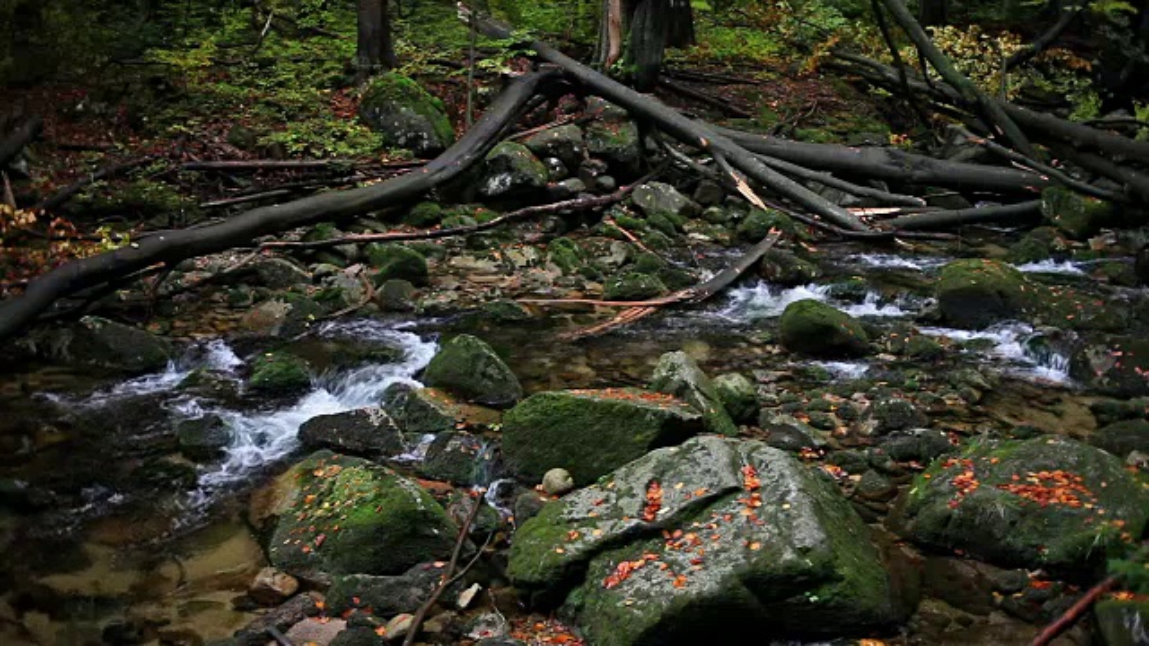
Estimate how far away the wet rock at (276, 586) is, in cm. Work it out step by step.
Endpoints: (255, 575), (296, 593)
Real span ~ 25.8 cm
Span in the image = sqrt((296 - 255)**2 + (593 - 575)**2) = 45 px
Focal length ~ 880 px
Distance = focal length * real span / span in the image = 880 * 25.8 / 45 = 504.5 cm
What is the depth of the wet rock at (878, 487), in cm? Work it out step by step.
Endpoints: (855, 485), (896, 485)
Real span ~ 28.6 cm
Span in the image = 896 - 855 = 41 px
Distance = focal length * real span / span in the image = 880 * 28.6 / 41 = 613.9 cm
